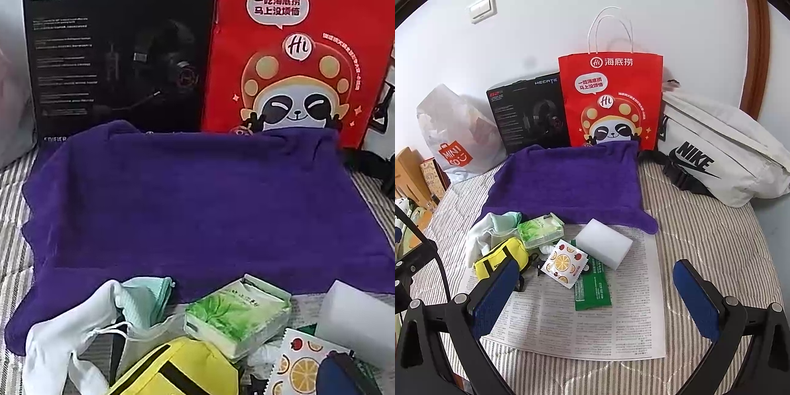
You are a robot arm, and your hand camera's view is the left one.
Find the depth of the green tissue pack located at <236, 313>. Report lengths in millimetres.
The camera is 296mm from the green tissue pack located at <236, 313>.
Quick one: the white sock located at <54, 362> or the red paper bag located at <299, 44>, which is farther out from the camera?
The red paper bag.
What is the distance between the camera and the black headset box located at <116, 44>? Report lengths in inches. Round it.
16in.
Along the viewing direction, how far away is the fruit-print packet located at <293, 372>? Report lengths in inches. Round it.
Maybe 11in.
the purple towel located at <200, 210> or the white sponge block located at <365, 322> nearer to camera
That's the white sponge block.
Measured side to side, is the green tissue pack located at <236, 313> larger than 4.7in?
no
